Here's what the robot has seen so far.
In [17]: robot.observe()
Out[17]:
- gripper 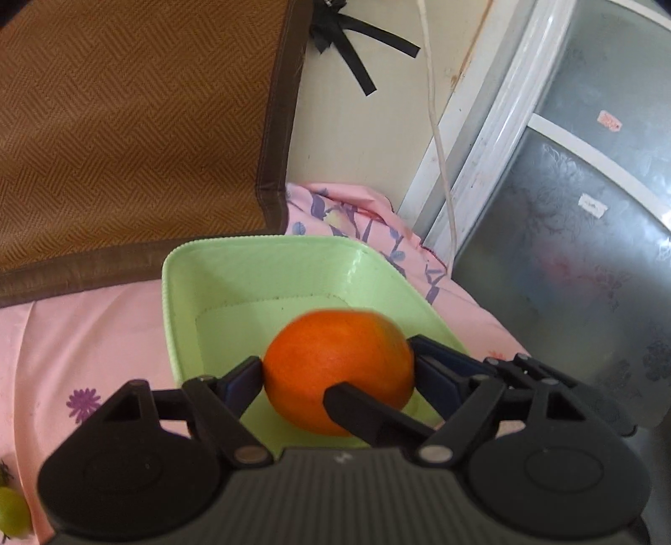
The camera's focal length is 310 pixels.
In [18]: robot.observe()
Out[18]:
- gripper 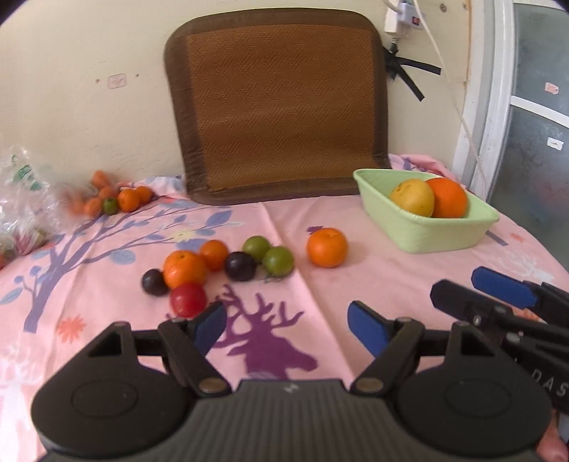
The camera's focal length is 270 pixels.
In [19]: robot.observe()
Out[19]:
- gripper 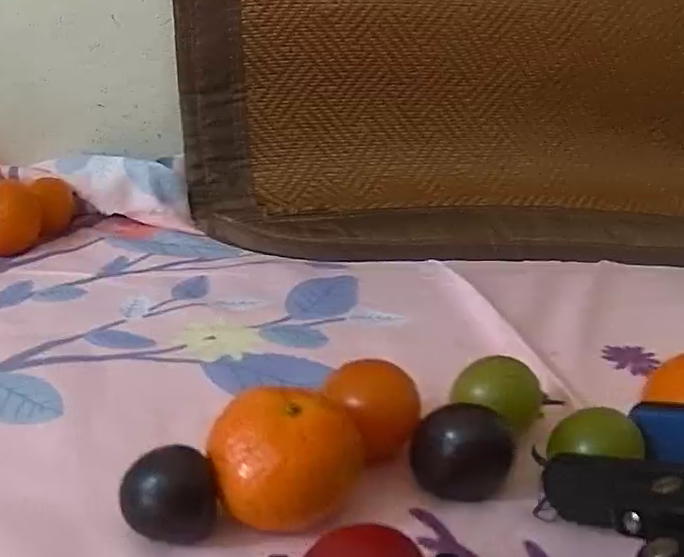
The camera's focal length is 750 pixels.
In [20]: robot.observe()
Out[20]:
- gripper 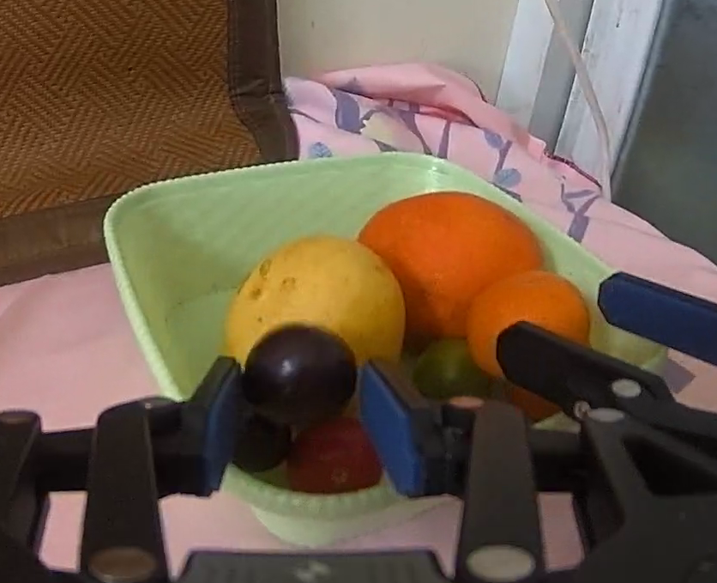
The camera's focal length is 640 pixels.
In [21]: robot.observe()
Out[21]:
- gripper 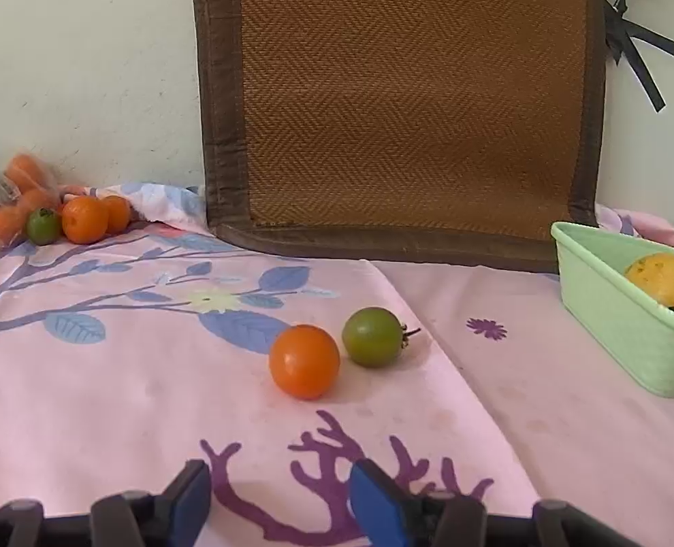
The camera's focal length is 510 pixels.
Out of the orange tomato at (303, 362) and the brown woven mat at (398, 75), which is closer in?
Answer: The nearer one is the orange tomato.
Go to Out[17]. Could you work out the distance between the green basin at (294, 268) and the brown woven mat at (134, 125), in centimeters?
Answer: 20.0 centimeters
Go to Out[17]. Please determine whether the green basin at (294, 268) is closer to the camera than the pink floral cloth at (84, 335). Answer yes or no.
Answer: no
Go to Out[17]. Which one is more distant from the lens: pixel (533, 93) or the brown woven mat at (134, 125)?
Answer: Pixel (533, 93), I'd say.
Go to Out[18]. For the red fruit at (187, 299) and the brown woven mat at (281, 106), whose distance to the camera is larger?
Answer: It's the brown woven mat.
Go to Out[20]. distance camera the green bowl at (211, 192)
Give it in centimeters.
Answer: 26.6 centimeters or so.
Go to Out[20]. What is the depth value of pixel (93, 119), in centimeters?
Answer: 33.5 centimeters or so.
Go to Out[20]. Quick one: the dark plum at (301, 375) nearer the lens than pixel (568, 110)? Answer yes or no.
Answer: yes
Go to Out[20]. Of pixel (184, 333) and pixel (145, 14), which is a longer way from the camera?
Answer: I'd go with pixel (145, 14).
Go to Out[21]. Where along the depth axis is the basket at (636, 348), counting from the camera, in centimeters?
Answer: 25.8 centimeters or so.
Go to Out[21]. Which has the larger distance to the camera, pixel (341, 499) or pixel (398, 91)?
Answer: Looks like pixel (398, 91).
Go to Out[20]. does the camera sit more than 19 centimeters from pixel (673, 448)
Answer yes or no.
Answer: no
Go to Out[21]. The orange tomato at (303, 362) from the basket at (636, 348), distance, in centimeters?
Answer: Best guess: 19.8 centimeters.
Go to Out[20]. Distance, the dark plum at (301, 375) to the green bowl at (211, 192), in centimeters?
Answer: The distance is about 14.5 centimeters.
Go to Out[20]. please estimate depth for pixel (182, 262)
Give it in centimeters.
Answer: Looks like 26.8 centimeters.
